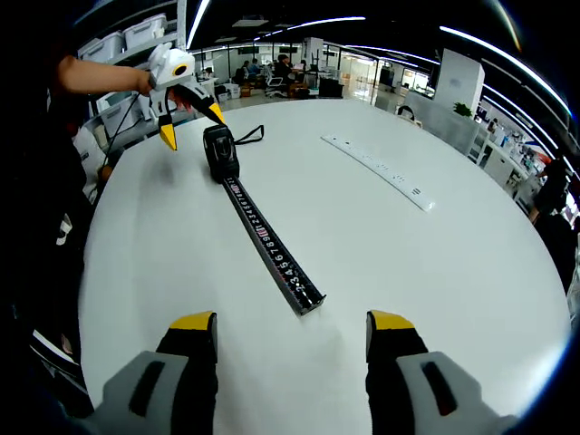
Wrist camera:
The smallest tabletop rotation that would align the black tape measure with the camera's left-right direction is 57 degrees.
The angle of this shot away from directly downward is 44 degrees.
